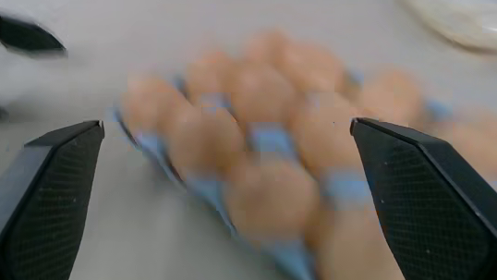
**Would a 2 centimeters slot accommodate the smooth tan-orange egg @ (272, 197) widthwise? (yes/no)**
no

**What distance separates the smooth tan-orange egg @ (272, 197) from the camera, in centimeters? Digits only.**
15.3

